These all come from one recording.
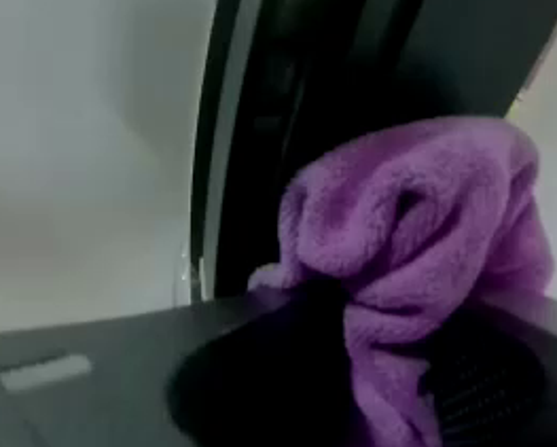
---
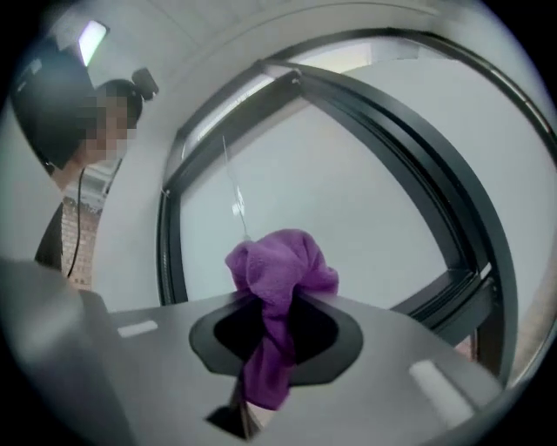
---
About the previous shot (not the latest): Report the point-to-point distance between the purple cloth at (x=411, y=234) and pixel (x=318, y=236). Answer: approx 0.024 metres
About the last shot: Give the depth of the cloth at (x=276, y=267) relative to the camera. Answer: Looks like 0.088 metres.
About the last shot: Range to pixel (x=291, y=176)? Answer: About 0.391 metres from the camera.
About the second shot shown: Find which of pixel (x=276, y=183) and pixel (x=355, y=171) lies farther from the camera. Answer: Pixel (x=276, y=183) is the farther one.
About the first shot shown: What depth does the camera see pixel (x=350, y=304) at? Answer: The depth is 0.092 metres.
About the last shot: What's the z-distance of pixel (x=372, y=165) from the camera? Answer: It's about 0.295 metres away.
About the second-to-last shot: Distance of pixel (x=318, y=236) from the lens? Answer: Close to 0.087 metres.
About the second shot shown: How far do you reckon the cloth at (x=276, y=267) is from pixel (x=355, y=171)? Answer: I get 0.347 metres.
